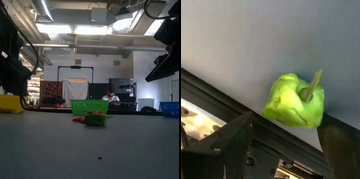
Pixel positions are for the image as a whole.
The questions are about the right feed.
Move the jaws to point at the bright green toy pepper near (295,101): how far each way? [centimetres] Right by 0.2 cm and up by 2.2 cm.
